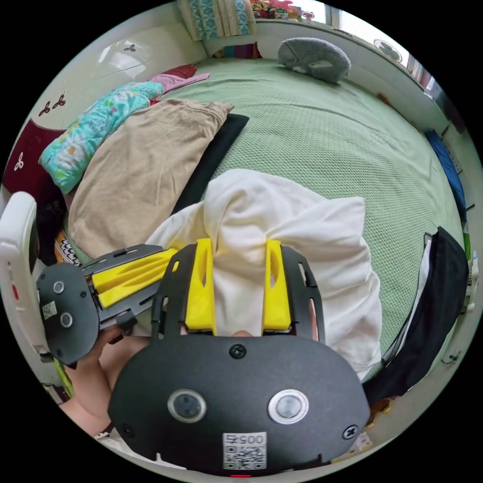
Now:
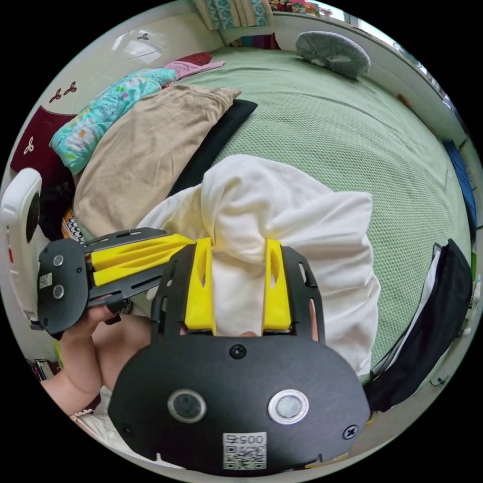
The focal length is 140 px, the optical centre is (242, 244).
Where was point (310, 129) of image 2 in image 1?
[300, 140]
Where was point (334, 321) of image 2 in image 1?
[341, 317]
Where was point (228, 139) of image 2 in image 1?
[224, 154]
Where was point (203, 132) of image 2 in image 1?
[201, 149]
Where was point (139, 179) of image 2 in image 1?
[139, 198]
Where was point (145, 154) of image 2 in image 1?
[142, 172]
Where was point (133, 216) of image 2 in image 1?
[136, 237]
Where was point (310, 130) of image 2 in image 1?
[300, 141]
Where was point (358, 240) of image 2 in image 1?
[356, 242]
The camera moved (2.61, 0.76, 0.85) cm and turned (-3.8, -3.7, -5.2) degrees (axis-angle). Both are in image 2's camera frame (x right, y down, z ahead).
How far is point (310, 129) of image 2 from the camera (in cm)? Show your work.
In image 1: (300, 140)
Lens distortion: too large to triangulate
Depth by eye ≈ 24.3 cm
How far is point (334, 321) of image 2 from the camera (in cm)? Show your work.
In image 1: (341, 317)
Lens distortion: too large to triangulate
Depth by eye ≈ 17.7 cm
